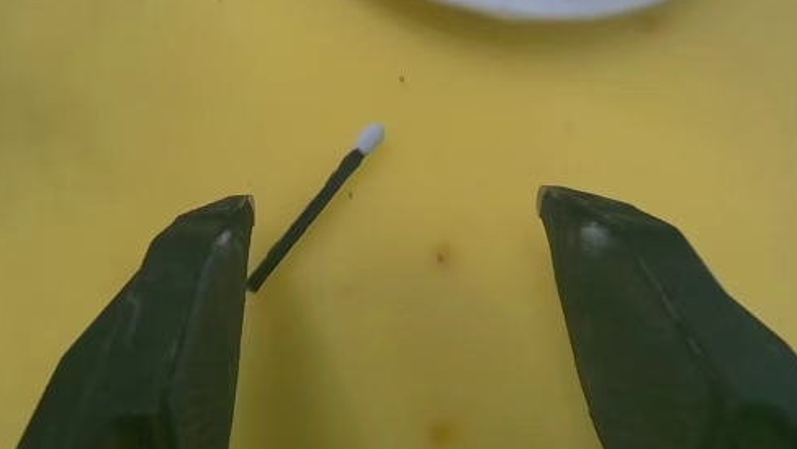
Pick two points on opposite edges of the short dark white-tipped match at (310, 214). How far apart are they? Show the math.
True size ≈ 3.9 cm
Endpoints: (252, 290), (380, 125)
Apparent size = sqrt((380 - 252)^2 + (290 - 125)^2) = 209 px
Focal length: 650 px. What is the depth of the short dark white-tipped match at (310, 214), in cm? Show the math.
Distance = focal length * true size / apparent size = 650 * 3.9 / 209 = 12.1 cm
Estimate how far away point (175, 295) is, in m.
0.070
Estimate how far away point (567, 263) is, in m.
0.090
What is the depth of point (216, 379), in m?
0.075
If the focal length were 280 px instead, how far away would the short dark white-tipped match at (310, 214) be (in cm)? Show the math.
Distance = focal length * true size / apparent size = 280 * 3.9 / 209 = 5.2 cm
